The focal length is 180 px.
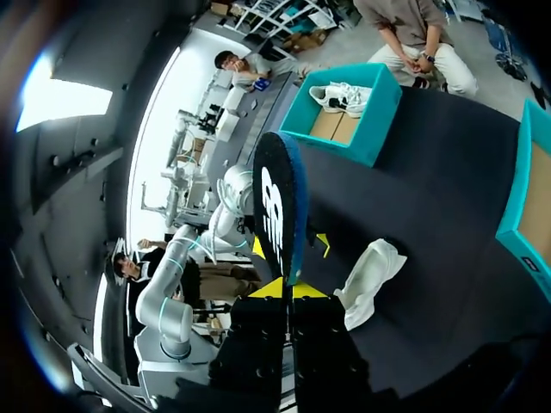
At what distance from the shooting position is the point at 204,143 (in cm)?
385.9

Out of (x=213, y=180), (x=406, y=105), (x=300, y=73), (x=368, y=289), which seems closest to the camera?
(x=368, y=289)

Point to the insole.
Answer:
[276,214]

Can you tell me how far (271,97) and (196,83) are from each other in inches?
136.93

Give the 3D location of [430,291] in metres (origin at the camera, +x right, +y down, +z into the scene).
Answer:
(0.328, 0.184, 0.293)

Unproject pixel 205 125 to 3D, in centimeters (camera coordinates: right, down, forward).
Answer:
(-73.8, -76.3, 134.0)

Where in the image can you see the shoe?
(366, 275)

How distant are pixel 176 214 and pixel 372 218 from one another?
1.945 m

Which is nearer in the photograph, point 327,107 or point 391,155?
point 391,155

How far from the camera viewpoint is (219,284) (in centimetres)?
152.4

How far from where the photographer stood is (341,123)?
596 mm

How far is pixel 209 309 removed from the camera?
2145 mm

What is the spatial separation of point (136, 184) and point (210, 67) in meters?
3.484

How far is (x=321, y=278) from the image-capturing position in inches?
22.12

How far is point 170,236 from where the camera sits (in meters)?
4.373

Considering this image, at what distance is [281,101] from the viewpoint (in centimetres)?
113.4

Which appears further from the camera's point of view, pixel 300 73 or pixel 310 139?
pixel 300 73

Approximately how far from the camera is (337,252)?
53.4 cm

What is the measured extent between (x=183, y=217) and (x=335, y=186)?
1.919 metres
